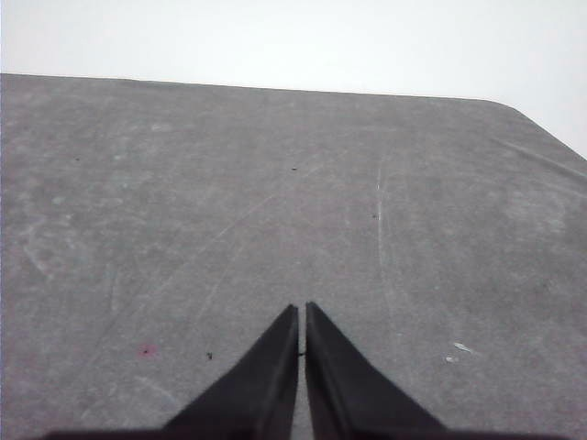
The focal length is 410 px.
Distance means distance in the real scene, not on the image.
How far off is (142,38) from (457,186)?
517mm

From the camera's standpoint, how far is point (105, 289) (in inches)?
11.18

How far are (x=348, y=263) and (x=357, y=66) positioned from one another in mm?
458

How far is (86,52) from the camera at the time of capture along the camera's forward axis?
65.1 cm

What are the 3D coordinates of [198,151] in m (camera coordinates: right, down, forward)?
(-0.117, -0.077, 0.474)

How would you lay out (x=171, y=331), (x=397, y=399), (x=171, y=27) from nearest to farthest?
(x=397, y=399) → (x=171, y=331) → (x=171, y=27)

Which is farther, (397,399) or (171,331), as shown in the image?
(171,331)

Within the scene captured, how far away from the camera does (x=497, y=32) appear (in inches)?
25.86

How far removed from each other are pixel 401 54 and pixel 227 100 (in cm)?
28.9

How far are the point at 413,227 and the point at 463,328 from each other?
117 millimetres

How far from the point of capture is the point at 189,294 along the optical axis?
0.286 m

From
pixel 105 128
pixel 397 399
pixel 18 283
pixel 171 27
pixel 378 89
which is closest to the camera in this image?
pixel 397 399

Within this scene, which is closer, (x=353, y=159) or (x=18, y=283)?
(x=18, y=283)

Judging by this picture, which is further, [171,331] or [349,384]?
[171,331]

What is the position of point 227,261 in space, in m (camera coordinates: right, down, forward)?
(-0.056, 0.033, 0.317)

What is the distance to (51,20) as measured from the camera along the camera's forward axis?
2.043 feet

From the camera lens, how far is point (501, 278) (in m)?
0.326

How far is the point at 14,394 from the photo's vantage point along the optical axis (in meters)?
0.216

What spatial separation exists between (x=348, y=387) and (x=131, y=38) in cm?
69.8

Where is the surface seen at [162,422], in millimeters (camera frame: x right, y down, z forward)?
(-70, 103, 211)

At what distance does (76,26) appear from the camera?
0.628 meters

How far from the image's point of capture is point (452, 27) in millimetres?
651

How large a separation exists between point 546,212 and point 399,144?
0.190m
